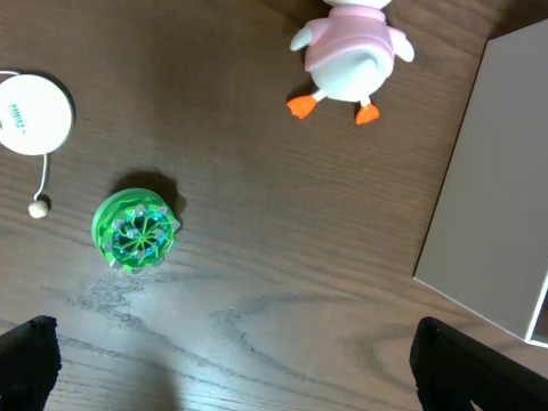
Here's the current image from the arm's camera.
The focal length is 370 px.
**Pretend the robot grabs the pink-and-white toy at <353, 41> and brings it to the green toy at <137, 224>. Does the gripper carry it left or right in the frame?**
Left.

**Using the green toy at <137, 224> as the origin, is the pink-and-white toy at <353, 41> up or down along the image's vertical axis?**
Up.

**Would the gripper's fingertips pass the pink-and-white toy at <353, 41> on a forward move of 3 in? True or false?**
False.

